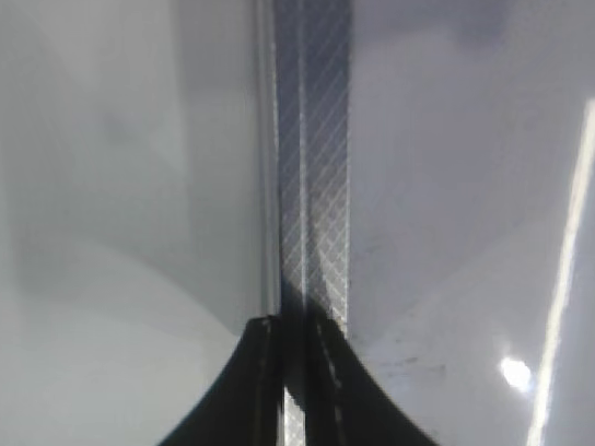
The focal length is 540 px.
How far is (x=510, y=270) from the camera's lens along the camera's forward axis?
0.461ft

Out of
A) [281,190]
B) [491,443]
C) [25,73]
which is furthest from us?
[491,443]

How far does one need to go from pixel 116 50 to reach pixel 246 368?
0.065 metres

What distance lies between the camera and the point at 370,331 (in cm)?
13.6

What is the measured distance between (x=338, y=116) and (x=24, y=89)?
6.3cm

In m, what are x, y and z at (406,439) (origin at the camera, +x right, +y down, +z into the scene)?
(0.015, 0.029, 0.074)

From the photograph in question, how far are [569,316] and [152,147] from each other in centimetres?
11.9

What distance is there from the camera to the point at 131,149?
10.9 centimetres

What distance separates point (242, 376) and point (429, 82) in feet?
0.245

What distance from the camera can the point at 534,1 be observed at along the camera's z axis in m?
0.120

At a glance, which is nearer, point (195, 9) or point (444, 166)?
point (195, 9)

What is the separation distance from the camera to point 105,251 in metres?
0.115

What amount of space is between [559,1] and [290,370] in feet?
0.342

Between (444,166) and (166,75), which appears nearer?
(166,75)

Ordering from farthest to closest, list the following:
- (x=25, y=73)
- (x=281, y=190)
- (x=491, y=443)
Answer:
(x=491, y=443) → (x=281, y=190) → (x=25, y=73)

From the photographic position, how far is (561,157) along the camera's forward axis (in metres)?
0.134

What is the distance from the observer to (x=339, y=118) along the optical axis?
0.387ft

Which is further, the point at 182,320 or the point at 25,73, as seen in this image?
the point at 182,320

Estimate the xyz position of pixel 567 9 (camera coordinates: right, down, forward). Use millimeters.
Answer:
(60, -48, 122)

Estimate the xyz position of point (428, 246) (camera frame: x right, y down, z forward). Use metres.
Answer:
(0.032, 0.006, 0.133)

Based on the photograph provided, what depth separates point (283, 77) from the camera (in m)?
0.113

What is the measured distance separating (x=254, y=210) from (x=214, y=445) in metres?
0.061

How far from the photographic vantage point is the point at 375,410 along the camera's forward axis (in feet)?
0.268
